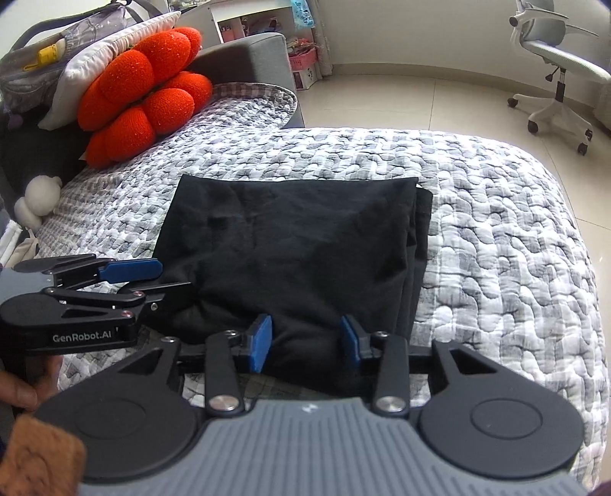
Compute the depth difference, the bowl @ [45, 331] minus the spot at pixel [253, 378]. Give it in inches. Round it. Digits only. Not in frame
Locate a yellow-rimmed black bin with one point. Yellow-rimmed black bin not visible
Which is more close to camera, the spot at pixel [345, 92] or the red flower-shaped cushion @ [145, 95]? red flower-shaped cushion @ [145, 95]
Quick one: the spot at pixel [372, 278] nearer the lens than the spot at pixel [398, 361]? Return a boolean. False
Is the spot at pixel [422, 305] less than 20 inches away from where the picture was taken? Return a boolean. True
